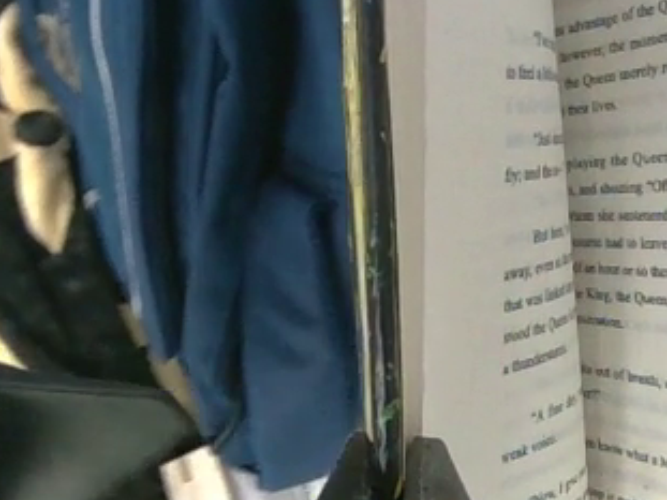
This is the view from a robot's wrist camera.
the surface at [339, 288] observed depth:
30.5 cm.
the surface at [33, 292] observed depth:
63.7 cm.
the surface at [494, 192] observed depth:
16.9 cm.
the surface at [149, 310] observed depth:
41.1 cm.
the surface at [337, 432] observed depth:
34.1 cm.
the surface at [84, 417] observed depth:
24.6 cm.
the surface at [262, 468] depth (from camera):
36.2 cm.
straight-line distance the surface at [262, 468] to the surface at [337, 432]:
4.0 cm.
